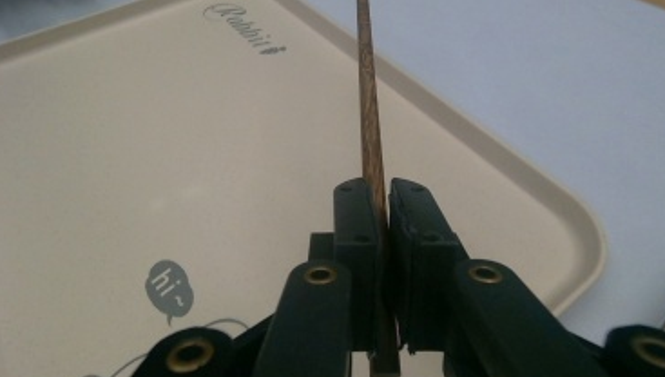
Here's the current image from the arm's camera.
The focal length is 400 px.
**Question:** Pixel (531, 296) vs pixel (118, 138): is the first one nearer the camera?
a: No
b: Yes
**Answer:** b

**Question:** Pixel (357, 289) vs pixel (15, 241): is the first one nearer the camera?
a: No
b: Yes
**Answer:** b

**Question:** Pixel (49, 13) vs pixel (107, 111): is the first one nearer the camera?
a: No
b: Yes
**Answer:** a

